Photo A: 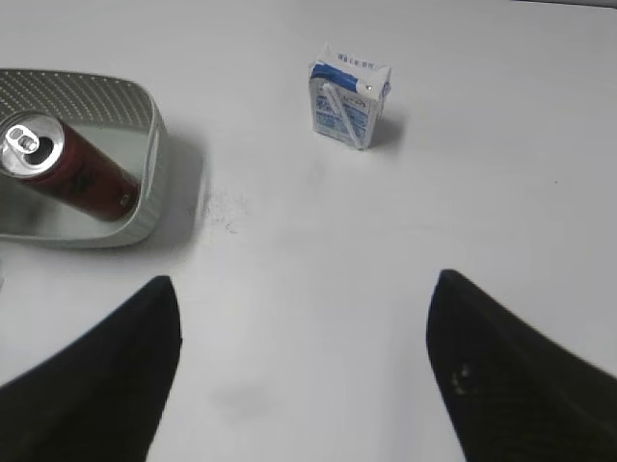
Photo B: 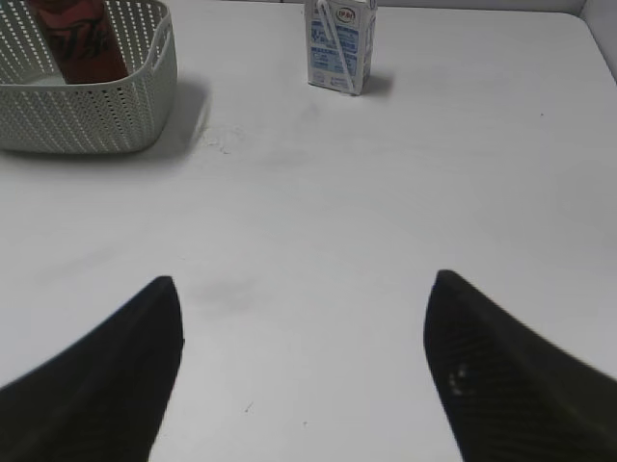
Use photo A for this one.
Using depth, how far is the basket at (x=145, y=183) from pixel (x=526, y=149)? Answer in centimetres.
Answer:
Around 38.0cm.
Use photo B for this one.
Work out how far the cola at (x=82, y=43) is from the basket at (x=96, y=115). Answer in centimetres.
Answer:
Close to 5.9cm.
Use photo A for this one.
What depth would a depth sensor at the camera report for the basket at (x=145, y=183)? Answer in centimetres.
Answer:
Its depth is about 39.2cm.
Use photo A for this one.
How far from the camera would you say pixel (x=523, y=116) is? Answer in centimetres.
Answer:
50.6cm, roughly.
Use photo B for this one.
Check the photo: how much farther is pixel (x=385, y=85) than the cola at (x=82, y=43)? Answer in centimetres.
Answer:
Roughly 14.3cm farther from the camera.
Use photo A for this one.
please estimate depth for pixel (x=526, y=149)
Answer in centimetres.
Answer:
The camera is 49.7cm from pixel (x=526, y=149).
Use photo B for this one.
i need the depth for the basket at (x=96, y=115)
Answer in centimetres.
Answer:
I'd estimate 41.7cm.
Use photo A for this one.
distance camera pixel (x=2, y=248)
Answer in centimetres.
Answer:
About 49.0cm from the camera.
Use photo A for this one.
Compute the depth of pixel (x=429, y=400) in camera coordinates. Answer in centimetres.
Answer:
Looks like 44.1cm.
